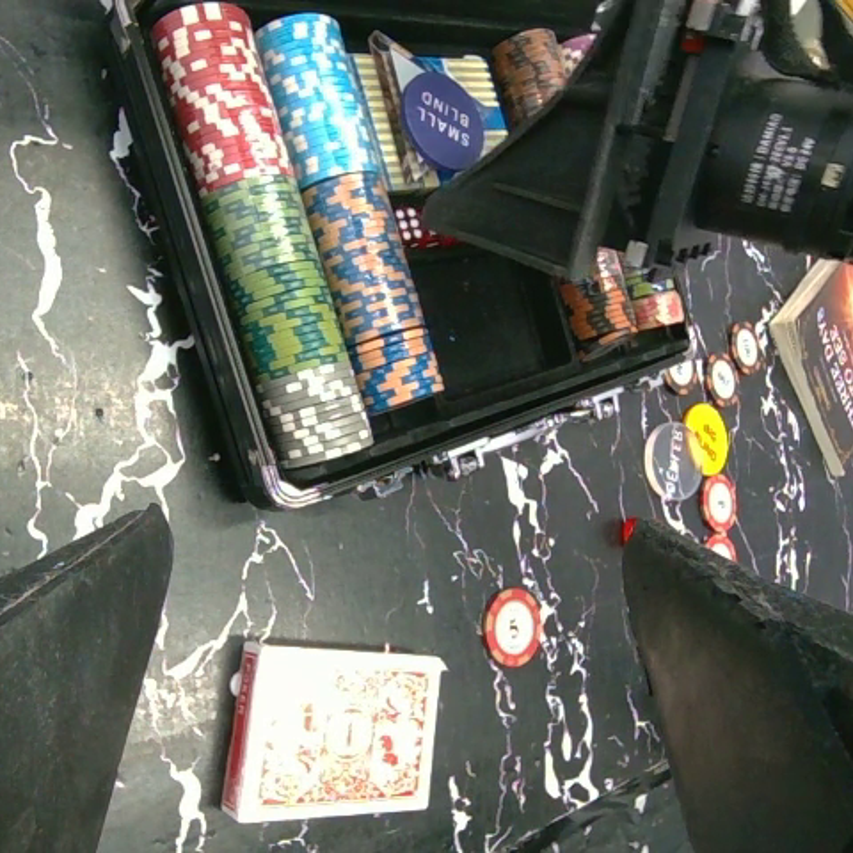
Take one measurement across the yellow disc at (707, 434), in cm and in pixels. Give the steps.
Real span ≈ 4.7 cm
Endpoints: (703, 405), (714, 473)
Apparent span = sqrt((714 - 703)^2 + (473 - 405)^2) = 69 px
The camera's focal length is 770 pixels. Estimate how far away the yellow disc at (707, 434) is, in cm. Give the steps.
Depth = focal length * real span / apparent span = 770 * 4.7 / 69 = 52.4 cm
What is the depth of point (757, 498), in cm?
55.6
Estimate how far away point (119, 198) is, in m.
0.304
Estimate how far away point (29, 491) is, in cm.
27.3
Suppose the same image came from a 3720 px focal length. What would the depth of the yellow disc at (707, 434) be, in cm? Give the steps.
Depth = focal length * real span / apparent span = 3720 * 4.7 / 69 = 253.4 cm
